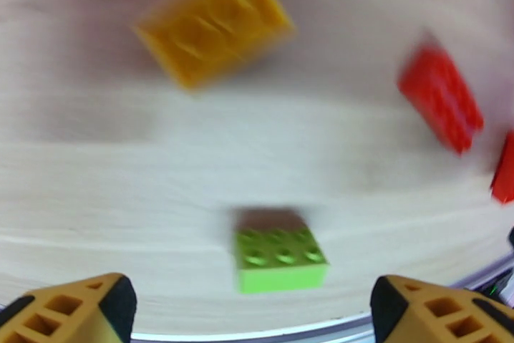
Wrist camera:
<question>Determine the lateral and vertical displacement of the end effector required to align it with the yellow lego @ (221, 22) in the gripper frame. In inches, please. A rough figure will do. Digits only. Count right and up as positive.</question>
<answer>[0, 3]</answer>
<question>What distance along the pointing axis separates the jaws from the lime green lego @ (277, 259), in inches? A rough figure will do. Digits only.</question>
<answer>2</answer>
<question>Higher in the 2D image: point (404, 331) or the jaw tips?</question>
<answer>the jaw tips</answer>
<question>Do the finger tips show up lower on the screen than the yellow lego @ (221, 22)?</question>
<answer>yes</answer>
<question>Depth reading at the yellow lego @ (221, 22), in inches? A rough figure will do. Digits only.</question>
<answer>4</answer>
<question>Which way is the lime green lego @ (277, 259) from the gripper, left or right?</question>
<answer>right</answer>
